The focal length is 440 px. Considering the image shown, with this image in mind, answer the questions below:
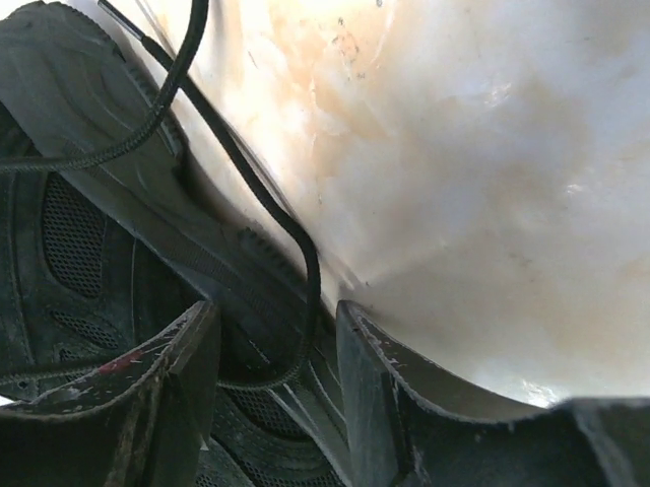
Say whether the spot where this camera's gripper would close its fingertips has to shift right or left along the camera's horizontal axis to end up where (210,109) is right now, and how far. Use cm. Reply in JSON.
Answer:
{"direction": "left", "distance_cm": 2.3}

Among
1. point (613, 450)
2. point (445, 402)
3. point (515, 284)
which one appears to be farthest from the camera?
point (515, 284)

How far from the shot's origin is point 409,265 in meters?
0.117

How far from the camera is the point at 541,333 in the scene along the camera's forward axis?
97 millimetres

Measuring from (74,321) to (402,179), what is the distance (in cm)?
11.8

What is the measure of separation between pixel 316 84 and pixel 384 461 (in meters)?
0.083

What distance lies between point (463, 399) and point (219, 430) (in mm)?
106

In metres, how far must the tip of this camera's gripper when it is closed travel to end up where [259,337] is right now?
0.013

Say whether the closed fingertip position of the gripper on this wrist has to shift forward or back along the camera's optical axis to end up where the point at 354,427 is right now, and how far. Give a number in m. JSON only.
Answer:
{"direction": "back", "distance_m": 0.041}

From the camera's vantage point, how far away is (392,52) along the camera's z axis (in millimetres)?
87

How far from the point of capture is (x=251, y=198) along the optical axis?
16.3 centimetres

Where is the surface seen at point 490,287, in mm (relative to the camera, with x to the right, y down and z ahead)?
(36, 10, 101)

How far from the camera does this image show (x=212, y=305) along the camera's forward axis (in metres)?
0.130

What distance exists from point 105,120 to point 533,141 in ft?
0.472

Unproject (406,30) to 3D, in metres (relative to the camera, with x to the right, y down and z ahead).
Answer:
(0.015, -0.039, 0.083)

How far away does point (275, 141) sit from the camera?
0.132 metres

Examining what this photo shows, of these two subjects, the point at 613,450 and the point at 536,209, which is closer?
the point at 613,450

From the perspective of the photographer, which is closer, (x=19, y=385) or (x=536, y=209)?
(x=536, y=209)

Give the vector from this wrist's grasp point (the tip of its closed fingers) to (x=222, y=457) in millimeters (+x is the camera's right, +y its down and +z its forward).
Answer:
(-20, 55, 5)

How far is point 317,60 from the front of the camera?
0.336ft

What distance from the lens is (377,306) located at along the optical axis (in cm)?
13.8

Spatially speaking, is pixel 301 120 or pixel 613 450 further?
pixel 301 120

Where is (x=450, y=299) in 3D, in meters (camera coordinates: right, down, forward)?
(0.031, 0.014, 0.112)

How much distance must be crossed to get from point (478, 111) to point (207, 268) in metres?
0.106

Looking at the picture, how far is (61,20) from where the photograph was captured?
0.528 feet

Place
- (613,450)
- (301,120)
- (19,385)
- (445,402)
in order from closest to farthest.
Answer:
(613,450) < (445,402) < (301,120) < (19,385)
